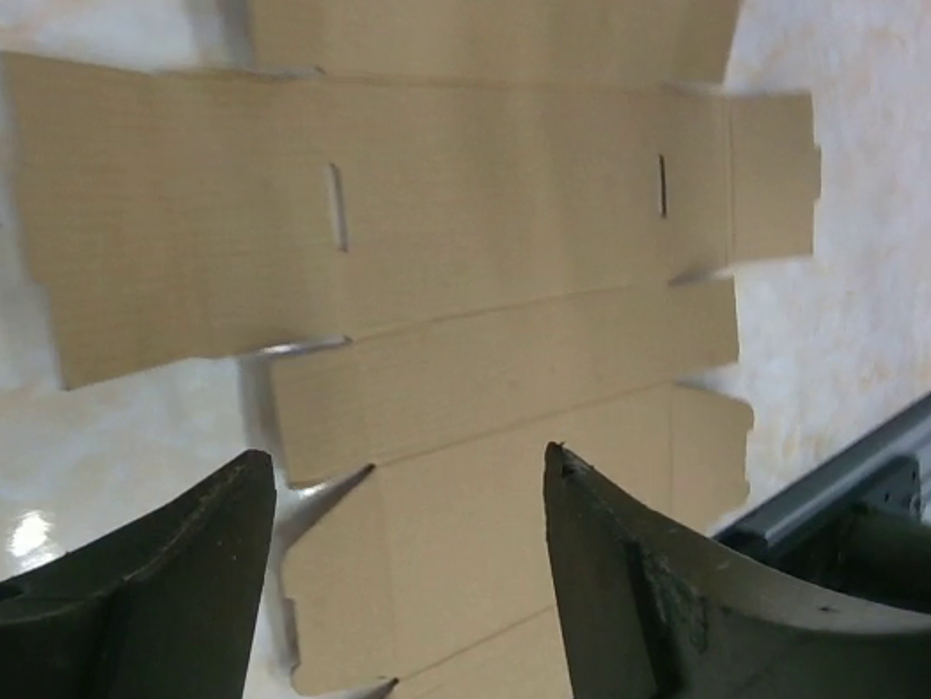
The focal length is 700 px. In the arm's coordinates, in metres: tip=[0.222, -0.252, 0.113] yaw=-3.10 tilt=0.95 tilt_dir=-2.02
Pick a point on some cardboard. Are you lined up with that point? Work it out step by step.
Cardboard: at (421, 588)
Going straight down, the gripper lands at: (243, 418)
Error right in the image ~ 0.071 m
Error up in the image ~ -0.073 m
Image right, in the arm's axes = (cos(yaw), sin(yaw)) = (cos(-3.10), sin(-3.10)) = (-0.999, -0.042)
Image up, in the arm's axes = (-sin(yaw), cos(yaw)) = (0.042, -0.999)
Move = error right * image right + error up * image up = 0.071 * (-0.999, -0.042) + (-0.073) * (0.042, -0.999) = (-0.074, 0.070) m
Goal = tip + move = (0.222, -0.252) + (-0.074, 0.070) = (0.148, -0.182) m
Distance to move = sqrt((-0.074)**2 + 0.070**2) = 0.102 m
Lined up (within 0.02 m)? 0.102 >= 0.02, so no
